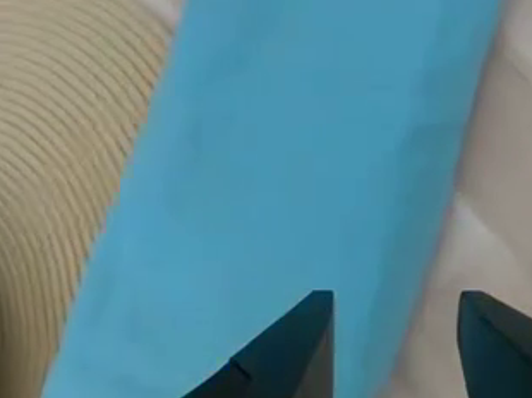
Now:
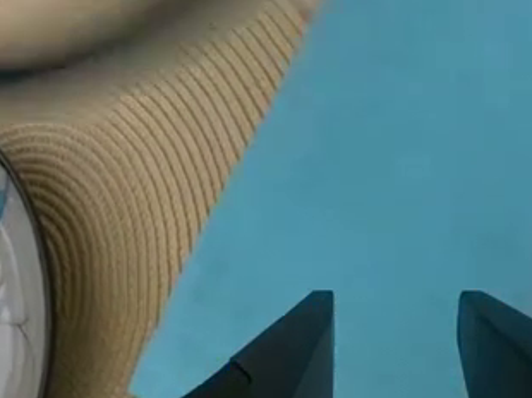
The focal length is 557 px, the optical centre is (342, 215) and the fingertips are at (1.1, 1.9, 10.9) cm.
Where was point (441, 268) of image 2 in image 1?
[314, 263]
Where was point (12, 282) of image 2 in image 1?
out of view
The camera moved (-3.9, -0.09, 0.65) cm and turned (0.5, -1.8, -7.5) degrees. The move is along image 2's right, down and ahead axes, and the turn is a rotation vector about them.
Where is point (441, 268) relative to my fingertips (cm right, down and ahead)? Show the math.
Same point in image 1: (314, 263)
Lens distortion: small
Corrected for the turn = (314, 263) rotated by (-0.5, 1.8, 7.5) degrees = (325, 265)
Disparity in x = 325 - 441 = -116 px
Pixels from centre = 325 - 342 = -17 px
Depth = (focal length * move right - pixels from centre * move ahead) / disparity = (557 * (-3.9) - (-17) * 0.65) / (-116) = (-2172.3 - (-11.05)) / (-116) = -2161.25 / (-116) = 18.6 cm
Right of the camera = (x - centre x) * depth / focal length = (441 - 342) * 18.6 / 557 = 3.3 cm
Down from the camera = (y - centre y) * depth / focal length = (268 - 215) * 18.6 / 557 = 1.8 cm
Offset = (right, down, depth) - fingertips = (3.3, 1.8, 18.6) - (1.1, 1.9, 10.9) = (2.2, -0.1, 7.7) cm
Between the fingers? no
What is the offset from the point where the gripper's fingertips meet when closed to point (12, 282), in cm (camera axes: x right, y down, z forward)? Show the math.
Same point in image 1: out of view, so can't triangulate
Depth by eye: about 23.7 cm
Right of the camera: about -14.2 cm
Down from the camera: about 2.9 cm
Offset = (right, down, depth) - fingertips = (-14.2, 2.9, 23.7) - (1.1, 1.9, 10.9) = (-15.3, 1.0, 12.8) cm
Between the fingers? no
